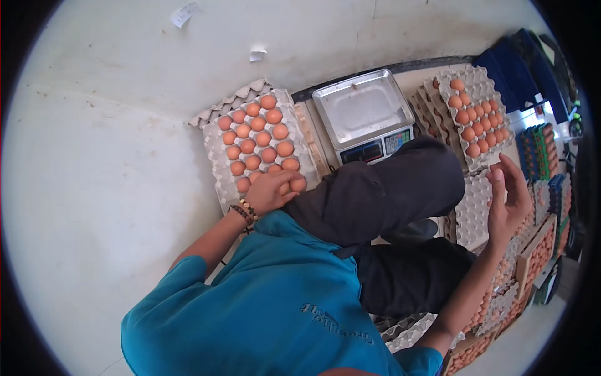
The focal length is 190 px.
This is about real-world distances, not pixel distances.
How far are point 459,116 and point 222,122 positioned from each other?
68.1 cm

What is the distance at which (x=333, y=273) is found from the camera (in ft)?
1.06

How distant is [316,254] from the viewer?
33.6 centimetres

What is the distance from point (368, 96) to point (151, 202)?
74.3cm

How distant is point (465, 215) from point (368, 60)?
2.276 feet

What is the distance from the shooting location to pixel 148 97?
35.7 cm

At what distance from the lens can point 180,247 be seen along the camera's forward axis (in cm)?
40.0

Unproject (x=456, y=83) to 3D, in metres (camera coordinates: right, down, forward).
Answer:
(0.469, -0.290, 0.357)

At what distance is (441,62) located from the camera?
0.58 m

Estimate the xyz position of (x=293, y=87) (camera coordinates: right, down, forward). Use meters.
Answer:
(-0.010, -0.339, 0.631)

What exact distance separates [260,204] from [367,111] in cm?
49.7

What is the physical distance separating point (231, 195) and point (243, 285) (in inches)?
14.79

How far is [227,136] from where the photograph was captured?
51.2cm

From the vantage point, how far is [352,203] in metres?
0.33

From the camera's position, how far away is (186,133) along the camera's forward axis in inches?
22.07

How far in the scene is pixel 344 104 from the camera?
0.64m

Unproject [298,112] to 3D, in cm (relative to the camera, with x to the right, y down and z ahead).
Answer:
(0.7, -21.6, 57.1)

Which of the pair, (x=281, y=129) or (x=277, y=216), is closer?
(x=277, y=216)

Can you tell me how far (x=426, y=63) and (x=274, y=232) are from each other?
938mm
